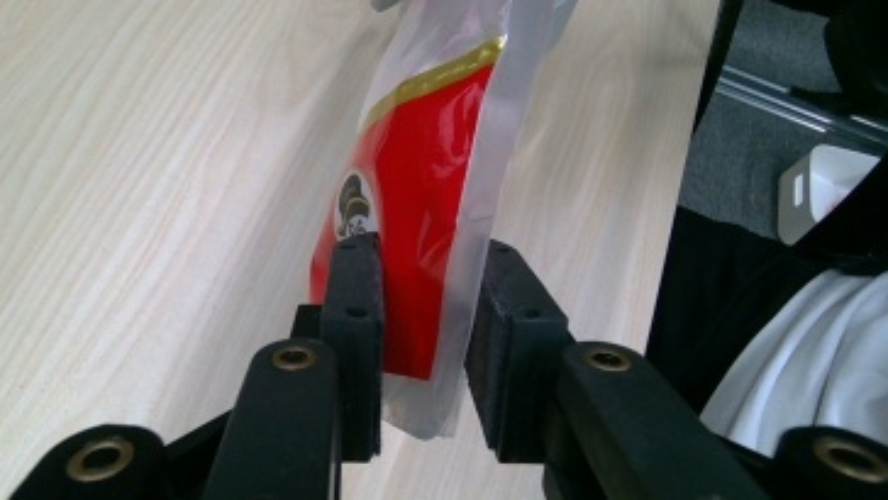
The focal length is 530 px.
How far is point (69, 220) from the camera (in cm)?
28.7
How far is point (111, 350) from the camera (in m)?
0.27
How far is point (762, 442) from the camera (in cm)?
30.7
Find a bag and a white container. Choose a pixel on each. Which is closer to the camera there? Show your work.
Bag: pixel (474, 62), depth ~ 9.6 cm
White container: pixel (825, 176), depth ~ 103.0 cm
Depths: 9.6 < 103.0
Closer: bag
